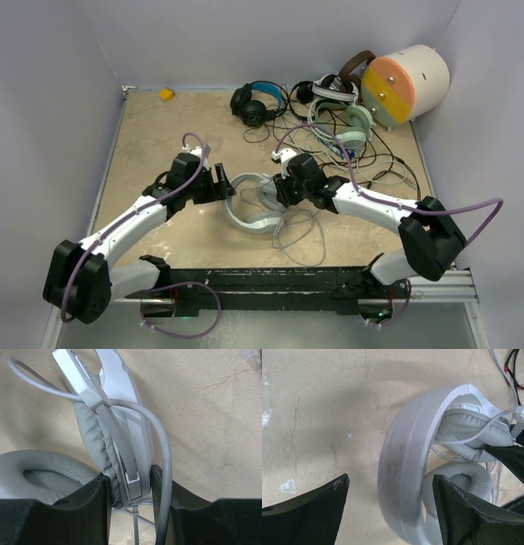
> the headband at 399,455 less than 2.2 inches from the end effector fingertips
a) No
b) Yes
b
